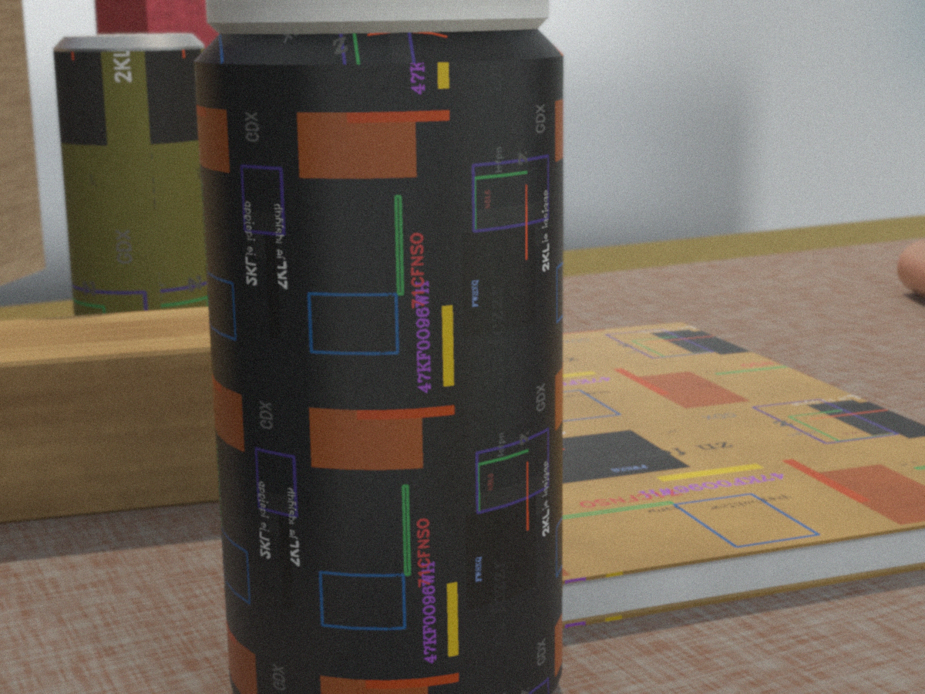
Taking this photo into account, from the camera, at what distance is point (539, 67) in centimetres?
25.1

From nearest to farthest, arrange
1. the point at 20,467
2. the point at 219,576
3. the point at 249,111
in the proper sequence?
the point at 249,111 → the point at 219,576 → the point at 20,467

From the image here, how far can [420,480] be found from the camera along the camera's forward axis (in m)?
0.253

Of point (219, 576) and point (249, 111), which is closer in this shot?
point (249, 111)

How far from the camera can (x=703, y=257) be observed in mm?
5366

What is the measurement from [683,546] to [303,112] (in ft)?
0.526

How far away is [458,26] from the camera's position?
0.242 metres

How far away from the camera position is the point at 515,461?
0.262m

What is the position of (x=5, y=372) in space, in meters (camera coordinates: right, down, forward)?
(-0.127, 0.007, 0.392)

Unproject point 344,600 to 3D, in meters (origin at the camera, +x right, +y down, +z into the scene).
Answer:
(-0.022, 0.047, 0.259)

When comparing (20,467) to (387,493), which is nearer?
(387,493)

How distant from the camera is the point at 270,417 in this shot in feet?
0.841

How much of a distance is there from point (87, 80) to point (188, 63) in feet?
0.116

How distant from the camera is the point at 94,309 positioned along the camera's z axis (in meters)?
0.504

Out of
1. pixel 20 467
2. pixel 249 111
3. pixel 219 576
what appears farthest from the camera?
pixel 20 467

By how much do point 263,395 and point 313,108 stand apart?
54 mm

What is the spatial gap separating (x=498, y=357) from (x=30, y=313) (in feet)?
14.805

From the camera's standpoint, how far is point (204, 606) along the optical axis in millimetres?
344

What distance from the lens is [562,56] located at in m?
0.263

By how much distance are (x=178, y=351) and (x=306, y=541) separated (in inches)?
6.23

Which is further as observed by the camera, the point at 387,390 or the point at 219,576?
the point at 219,576

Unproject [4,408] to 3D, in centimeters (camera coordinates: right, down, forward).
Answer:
(-12.8, 1.7, 39.4)
